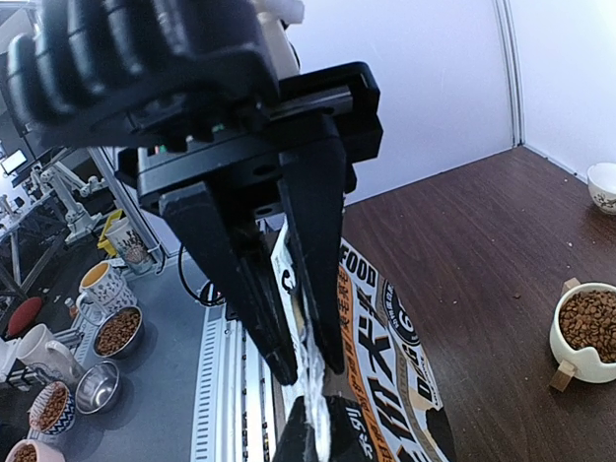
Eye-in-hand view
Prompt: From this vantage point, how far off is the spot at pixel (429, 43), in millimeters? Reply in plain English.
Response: The spot at pixel (429, 43) lies at roughly 638 mm from the camera.

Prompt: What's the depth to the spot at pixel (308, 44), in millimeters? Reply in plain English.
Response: The spot at pixel (308, 44) sits 618 mm from the camera.

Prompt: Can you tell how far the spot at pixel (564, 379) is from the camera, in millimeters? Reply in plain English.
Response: From the lens, the spot at pixel (564, 379) is about 266 mm away.

